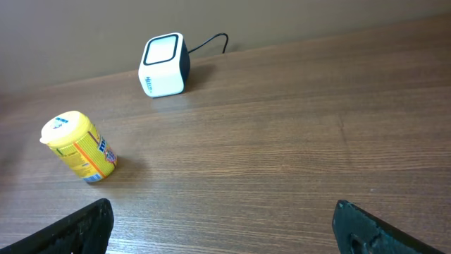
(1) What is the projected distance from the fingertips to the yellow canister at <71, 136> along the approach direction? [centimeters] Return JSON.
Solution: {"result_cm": 17.2}
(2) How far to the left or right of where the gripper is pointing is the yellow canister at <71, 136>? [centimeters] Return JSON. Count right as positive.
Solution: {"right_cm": -18.5}
